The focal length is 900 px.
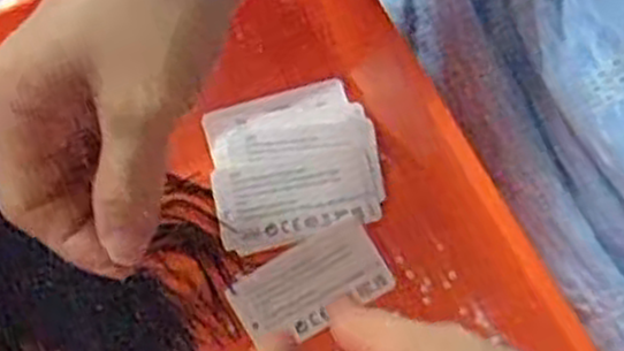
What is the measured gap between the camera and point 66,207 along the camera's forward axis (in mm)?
284

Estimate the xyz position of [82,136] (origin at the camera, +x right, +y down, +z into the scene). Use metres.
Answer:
(-0.072, -0.012, 0.278)

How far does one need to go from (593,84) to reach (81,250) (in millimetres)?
203

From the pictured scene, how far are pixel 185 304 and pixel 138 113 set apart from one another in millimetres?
137

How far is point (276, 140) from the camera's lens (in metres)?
0.388

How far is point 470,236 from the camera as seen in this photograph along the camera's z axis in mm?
391

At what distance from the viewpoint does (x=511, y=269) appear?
1.275ft

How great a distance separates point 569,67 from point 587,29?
0.017m

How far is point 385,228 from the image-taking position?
15.37 inches

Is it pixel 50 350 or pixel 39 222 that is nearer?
pixel 39 222

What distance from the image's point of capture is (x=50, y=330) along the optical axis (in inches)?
14.53

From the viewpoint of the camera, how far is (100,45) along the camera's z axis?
0.260 meters

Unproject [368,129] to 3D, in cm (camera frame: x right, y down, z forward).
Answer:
(2.5, -2.0, 39.3)

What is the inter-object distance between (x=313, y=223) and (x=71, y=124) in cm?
14.0

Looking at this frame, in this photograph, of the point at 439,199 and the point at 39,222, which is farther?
the point at 439,199

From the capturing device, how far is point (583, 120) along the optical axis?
35.7 centimetres

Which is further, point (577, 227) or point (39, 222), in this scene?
point (577, 227)

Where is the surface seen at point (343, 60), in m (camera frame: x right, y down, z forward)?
(0.014, -0.051, 0.398)

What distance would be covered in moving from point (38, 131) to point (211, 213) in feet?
0.415

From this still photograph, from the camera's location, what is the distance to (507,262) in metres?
0.389

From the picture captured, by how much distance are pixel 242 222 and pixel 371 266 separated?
58mm
